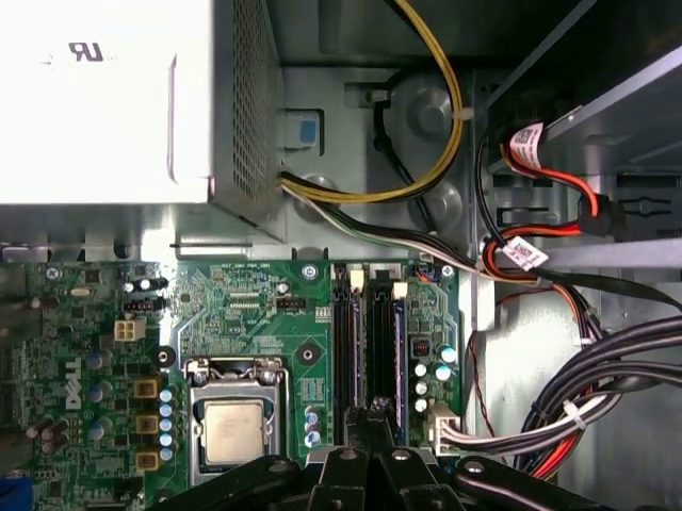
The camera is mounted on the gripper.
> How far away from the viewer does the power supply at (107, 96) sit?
8 cm
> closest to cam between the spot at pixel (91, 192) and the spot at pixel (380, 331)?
The spot at pixel (91, 192)
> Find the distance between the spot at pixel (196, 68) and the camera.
8 cm
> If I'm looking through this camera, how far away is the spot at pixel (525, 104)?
17 cm
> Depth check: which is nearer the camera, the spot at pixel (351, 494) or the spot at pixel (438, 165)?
The spot at pixel (351, 494)
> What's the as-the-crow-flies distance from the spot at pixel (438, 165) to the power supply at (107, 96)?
14 cm
